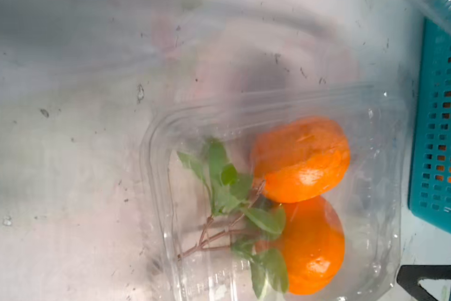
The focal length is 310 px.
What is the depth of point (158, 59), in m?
0.167
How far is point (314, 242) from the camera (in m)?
0.206
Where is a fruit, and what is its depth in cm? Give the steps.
Location: (301, 153)
Edge pixels: (287, 124), (313, 197)
Size in the image = √((313 − 287)² + (197 − 124)²) = 77 px
True size ≈ 5.3 cm
Depth = focal length × true size / size in the image = 310 × 5.3 / 77 = 21.3 cm
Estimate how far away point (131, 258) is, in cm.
17.5
